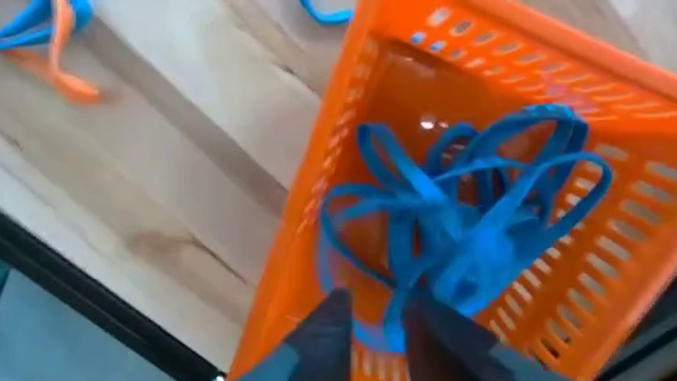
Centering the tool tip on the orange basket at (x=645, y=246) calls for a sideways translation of 8.3 centimetres right.
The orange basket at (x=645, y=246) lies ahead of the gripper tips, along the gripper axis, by 2.4 centimetres.
